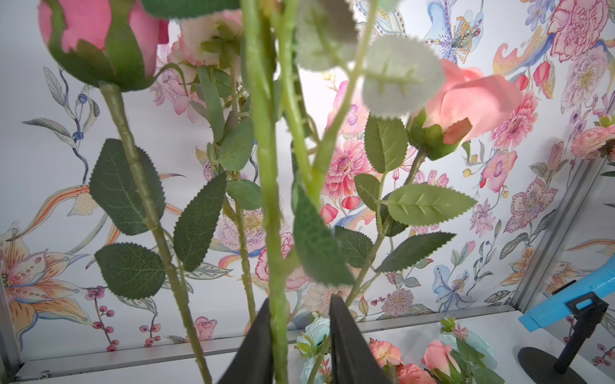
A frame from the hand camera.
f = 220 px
If the green stem @ (110, 90) and the pink bloom @ (355, 122) swapped places, would the green stem @ (110, 90) look smaller to the camera afterward?
yes

Suppose a leash fixed at the camera lets a toy go as far as the pink bloom @ (355, 122) at most. Could the toy get to the green stem @ (110, 90)?
yes

If the two objects switched spots, which would shift right in the camera's view, the pink bloom @ (355, 122) or the green stem @ (110, 90)?
the green stem

